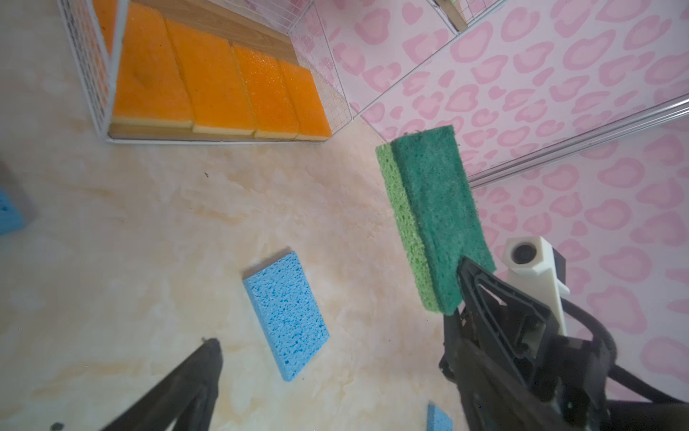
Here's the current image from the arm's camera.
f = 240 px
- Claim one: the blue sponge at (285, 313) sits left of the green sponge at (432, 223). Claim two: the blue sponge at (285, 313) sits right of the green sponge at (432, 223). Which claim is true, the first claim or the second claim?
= the first claim
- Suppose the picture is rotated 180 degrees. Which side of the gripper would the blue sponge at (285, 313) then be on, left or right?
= right
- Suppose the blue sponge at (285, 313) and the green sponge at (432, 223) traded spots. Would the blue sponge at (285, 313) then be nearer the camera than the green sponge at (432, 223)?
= yes
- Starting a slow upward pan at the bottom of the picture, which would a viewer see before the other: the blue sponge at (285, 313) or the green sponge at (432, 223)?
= the blue sponge
